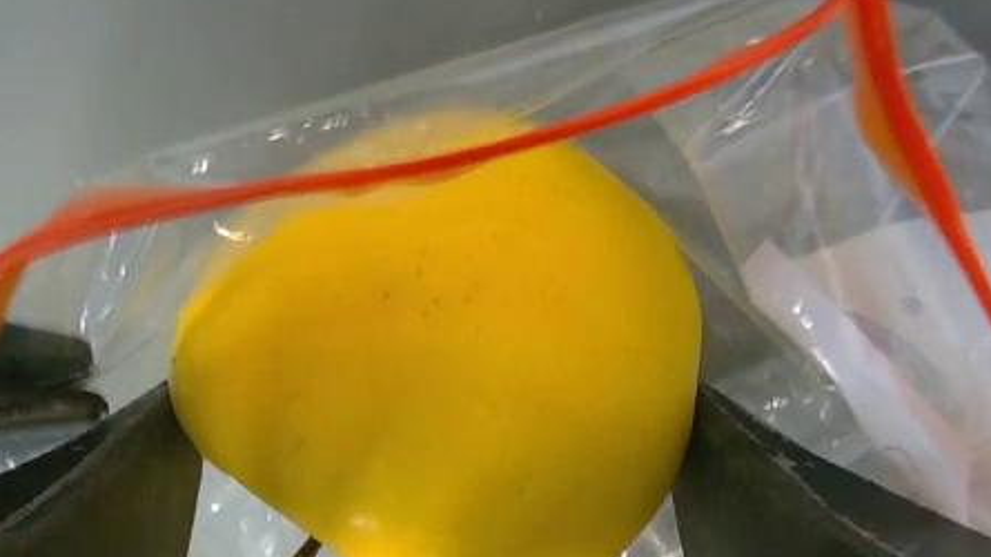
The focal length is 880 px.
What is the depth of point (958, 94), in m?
0.139
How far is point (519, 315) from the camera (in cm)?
11.2
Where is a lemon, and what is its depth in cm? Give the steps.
Location: (439, 359)
Edge pixels: (274, 211), (657, 510)
Size in the image = √((657 - 274)² + (510 - 211)²) = 486 px
Real size ≈ 6.8 cm
Distance = focal length · real size / size in the image = 880 · 6.8 / 486 = 12.3 cm
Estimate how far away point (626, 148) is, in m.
0.158
